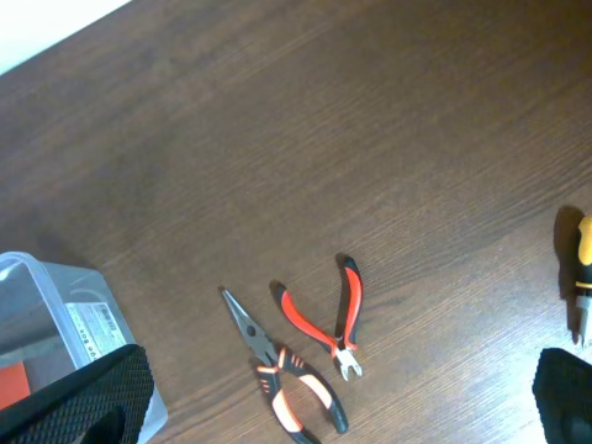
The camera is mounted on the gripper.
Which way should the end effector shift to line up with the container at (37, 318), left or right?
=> Left
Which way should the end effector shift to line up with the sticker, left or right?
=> Left
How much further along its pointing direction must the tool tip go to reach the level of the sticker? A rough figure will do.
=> Approximately 0.18 m
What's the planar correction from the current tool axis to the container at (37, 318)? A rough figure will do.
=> 0.29 m left; 0.17 m down
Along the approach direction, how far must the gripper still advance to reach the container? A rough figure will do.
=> Approximately 0.23 m
